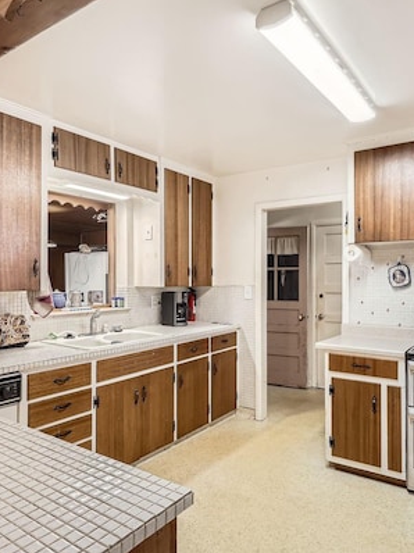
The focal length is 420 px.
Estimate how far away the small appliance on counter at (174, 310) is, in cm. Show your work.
Endpoints: (174, 289), (174, 326)
Actual size ≈ 34.7 cm
Size in the image = 326 - 289 = 37 px
Distance from the camera = focal length * actual size / size in the image = 420 * 34.7 / 37 = 393.9 cm
